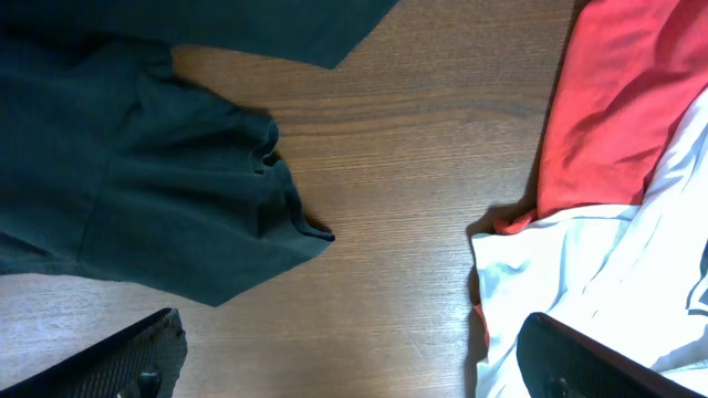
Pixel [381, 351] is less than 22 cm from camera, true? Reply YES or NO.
NO

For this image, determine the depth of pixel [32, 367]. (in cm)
I'd estimate 34.1 cm.

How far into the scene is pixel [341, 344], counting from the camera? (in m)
Close to 0.327 m.

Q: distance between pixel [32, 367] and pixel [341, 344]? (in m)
Somewhere around 0.298 m.

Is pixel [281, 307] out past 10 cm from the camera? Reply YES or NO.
YES

